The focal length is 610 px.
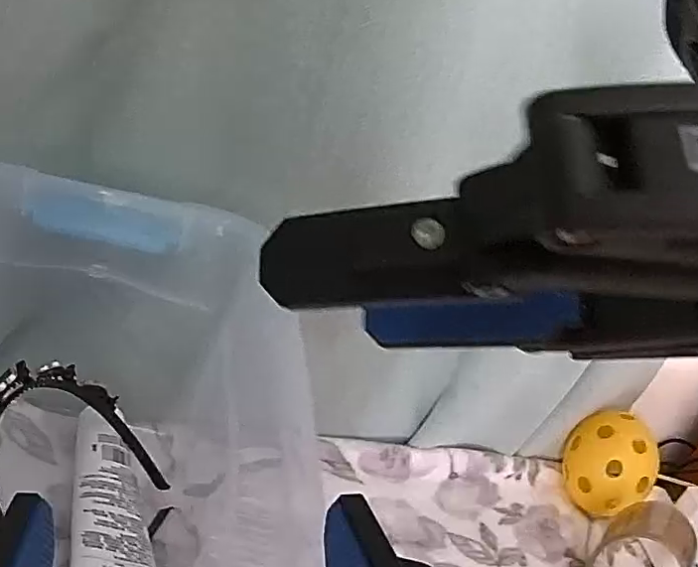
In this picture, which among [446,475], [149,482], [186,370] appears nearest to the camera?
[149,482]

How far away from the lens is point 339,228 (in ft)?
0.380

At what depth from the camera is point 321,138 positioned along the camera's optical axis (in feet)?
1.075

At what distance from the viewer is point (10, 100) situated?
0.283 metres

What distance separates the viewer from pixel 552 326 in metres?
0.147

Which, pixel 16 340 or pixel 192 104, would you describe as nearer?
pixel 192 104

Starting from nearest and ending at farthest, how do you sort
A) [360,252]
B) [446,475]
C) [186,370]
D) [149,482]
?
[360,252] < [149,482] < [186,370] < [446,475]

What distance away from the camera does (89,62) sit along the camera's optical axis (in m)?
0.291

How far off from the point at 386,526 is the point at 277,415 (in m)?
0.216

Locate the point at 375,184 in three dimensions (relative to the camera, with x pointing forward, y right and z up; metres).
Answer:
(0.345, 0.016, 0.056)

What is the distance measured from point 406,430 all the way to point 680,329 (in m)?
0.338

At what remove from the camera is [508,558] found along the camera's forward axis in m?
0.404

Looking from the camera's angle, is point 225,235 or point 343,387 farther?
point 343,387

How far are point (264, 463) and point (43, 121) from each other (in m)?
0.226

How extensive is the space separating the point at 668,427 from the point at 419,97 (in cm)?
46.3

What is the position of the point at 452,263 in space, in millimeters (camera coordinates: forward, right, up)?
(103, 18, 4)

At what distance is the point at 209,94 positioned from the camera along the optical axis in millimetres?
312

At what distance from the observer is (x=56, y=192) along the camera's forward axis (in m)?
0.320

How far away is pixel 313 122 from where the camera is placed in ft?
1.058

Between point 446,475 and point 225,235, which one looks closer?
point 225,235

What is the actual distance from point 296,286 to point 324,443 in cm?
33.1

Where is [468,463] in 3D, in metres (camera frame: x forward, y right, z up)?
(0.471, 0.100, -0.139)

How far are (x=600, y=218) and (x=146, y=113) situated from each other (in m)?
0.296
